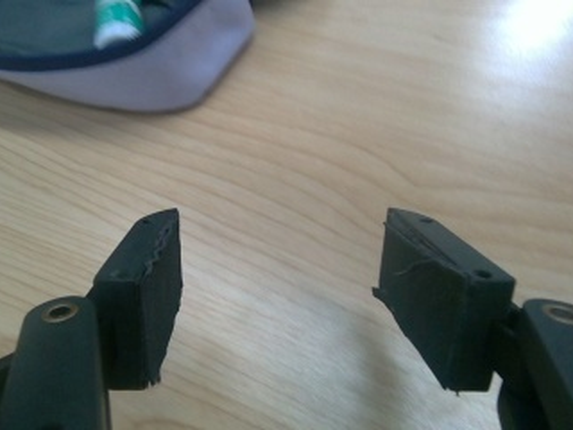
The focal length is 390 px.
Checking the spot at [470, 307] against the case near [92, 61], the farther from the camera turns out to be the case near [92, 61].
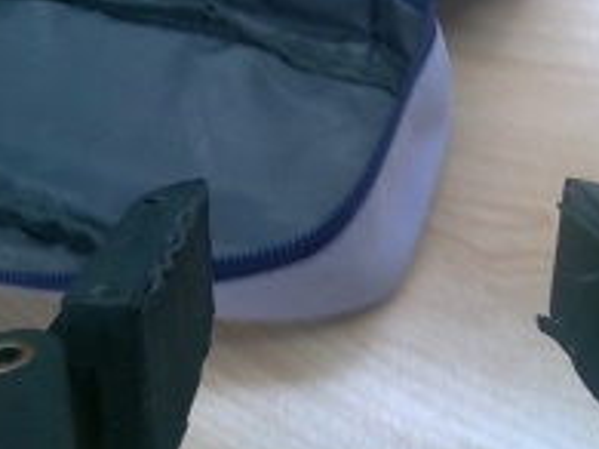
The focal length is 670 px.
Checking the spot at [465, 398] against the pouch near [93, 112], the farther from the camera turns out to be the pouch near [93, 112].
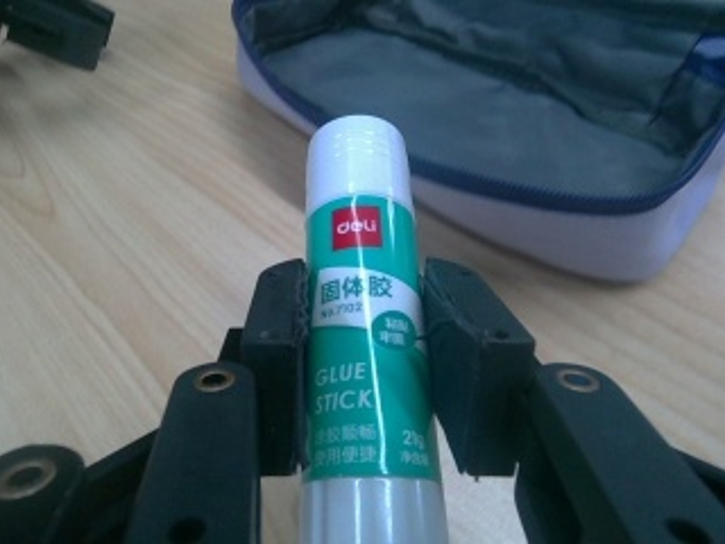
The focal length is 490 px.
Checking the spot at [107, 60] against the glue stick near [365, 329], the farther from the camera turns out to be the spot at [107, 60].
